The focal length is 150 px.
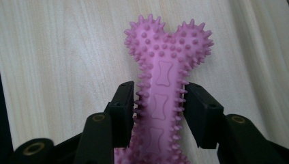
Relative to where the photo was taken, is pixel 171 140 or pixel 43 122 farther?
pixel 43 122

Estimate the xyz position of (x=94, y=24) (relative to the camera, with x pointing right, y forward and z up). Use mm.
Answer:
(-41, 125, 49)

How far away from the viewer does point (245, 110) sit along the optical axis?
11.4 cm

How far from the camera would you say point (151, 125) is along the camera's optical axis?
0.078 metres

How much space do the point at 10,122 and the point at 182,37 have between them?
15.3 centimetres

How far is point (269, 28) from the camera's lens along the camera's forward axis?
0.381 ft

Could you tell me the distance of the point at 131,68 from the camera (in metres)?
0.121

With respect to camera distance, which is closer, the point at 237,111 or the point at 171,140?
the point at 171,140

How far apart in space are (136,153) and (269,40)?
0.131 m

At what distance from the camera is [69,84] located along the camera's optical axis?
0.404 ft

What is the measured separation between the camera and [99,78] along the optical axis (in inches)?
4.81

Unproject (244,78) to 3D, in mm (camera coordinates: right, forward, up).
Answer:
(79, 116, 3)

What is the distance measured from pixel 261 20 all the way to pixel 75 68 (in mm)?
156

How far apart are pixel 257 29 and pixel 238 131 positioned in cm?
10.0

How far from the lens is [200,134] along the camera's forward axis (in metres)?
0.075

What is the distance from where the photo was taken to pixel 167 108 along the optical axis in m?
0.078

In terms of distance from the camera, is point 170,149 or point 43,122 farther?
point 43,122
